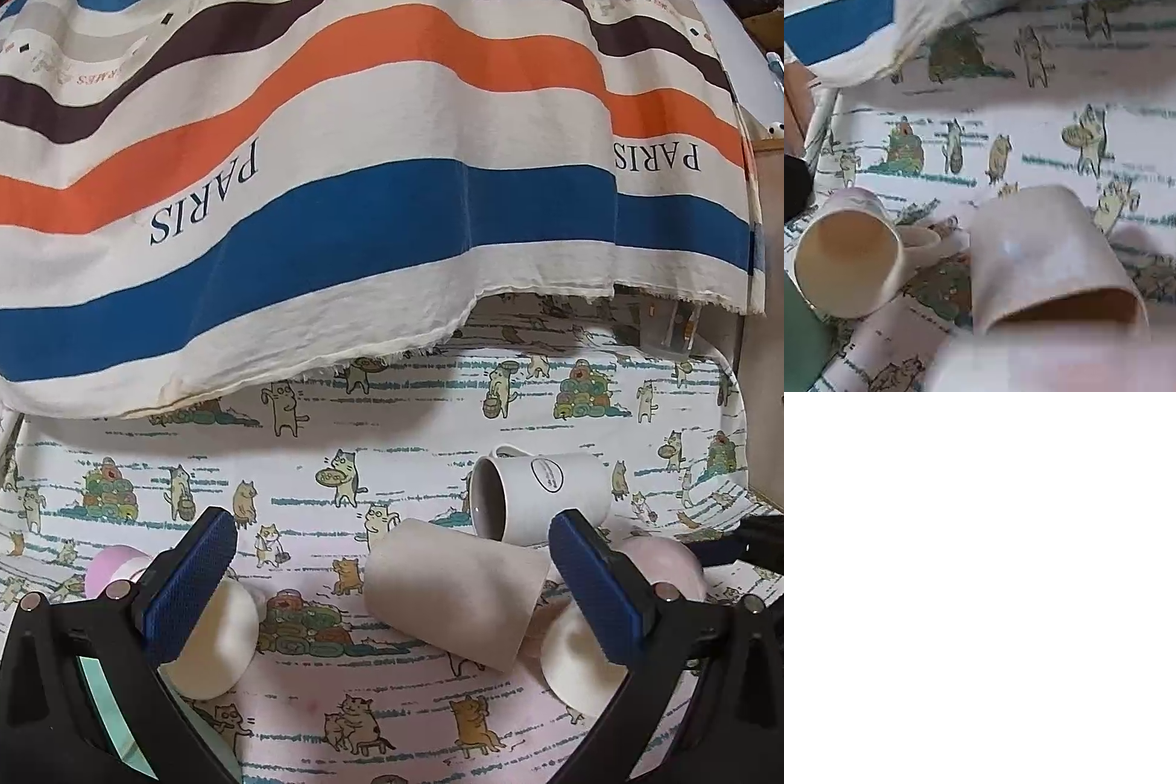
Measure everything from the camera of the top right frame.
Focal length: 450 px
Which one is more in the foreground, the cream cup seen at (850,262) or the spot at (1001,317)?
the spot at (1001,317)
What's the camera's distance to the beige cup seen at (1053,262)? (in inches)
about 6.8 inches
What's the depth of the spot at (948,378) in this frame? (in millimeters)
about 93 millimeters
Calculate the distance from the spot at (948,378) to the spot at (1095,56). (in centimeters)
about 26.3 centimeters
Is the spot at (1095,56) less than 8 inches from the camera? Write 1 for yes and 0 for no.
0
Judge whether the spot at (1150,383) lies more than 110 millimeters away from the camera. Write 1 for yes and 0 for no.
0
